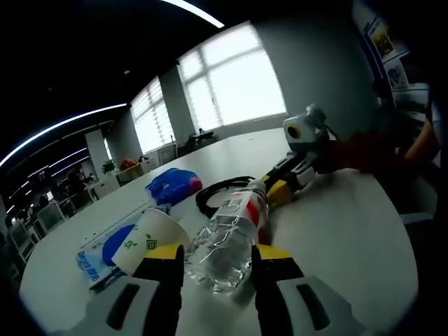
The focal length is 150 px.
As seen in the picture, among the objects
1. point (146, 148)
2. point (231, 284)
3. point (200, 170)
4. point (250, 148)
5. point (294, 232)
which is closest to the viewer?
point (231, 284)

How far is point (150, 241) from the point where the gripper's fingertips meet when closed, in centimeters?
7.5

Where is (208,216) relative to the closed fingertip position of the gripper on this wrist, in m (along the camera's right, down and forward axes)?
(-0.021, 0.020, 0.133)

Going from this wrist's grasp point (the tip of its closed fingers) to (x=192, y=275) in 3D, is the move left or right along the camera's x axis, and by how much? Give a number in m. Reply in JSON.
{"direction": "left", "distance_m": 0.022}

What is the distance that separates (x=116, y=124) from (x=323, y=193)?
19.796 feet

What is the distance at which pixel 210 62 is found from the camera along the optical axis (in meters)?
2.044

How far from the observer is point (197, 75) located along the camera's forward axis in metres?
2.270

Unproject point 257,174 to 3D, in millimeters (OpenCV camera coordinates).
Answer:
(94, -8, 393)

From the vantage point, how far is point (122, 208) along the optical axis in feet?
1.353

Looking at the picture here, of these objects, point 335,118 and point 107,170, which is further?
point 107,170

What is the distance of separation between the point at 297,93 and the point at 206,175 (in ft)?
6.355

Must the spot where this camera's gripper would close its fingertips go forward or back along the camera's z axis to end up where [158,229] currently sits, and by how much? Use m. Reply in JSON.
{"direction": "forward", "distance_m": 0.020}

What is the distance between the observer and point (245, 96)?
2071 millimetres

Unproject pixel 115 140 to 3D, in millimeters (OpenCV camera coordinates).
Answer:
(-4034, -1346, 4420)

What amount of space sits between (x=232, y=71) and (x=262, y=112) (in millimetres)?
848

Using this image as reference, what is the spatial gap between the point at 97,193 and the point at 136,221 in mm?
2675

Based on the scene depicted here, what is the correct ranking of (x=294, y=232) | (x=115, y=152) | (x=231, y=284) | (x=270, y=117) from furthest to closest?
(x=115, y=152)
(x=270, y=117)
(x=294, y=232)
(x=231, y=284)

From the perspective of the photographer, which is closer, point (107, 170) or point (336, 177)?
point (336, 177)

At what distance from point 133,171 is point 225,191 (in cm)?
302.8

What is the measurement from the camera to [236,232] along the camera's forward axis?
0.409ft

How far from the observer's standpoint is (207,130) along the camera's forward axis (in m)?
2.589

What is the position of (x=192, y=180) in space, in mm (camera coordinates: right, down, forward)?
(-77, 9, 377)

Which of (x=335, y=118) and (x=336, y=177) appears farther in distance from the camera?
(x=335, y=118)

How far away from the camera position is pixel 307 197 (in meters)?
0.224

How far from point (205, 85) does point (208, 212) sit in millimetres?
2666

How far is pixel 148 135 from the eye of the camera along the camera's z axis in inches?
141.12

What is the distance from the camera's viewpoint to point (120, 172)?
2.474 m
